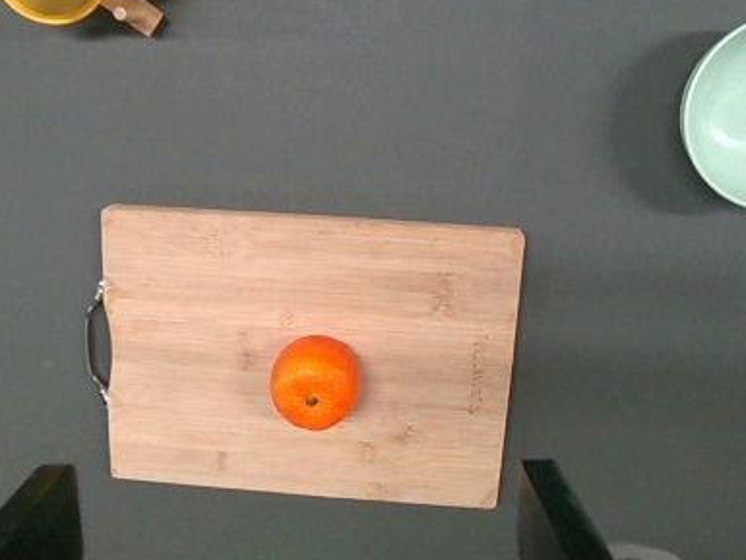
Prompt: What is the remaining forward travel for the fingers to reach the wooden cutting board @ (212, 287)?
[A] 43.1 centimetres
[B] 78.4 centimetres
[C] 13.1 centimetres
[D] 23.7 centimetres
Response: A

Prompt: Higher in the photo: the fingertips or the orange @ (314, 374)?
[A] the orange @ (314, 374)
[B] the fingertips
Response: A

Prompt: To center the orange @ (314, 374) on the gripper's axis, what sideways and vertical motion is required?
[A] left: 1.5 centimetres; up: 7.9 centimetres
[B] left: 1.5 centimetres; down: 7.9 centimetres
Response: B

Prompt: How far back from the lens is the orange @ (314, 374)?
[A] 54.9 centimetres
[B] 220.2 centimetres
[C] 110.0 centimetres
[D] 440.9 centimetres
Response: A

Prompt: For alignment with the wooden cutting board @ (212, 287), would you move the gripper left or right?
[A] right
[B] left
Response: B

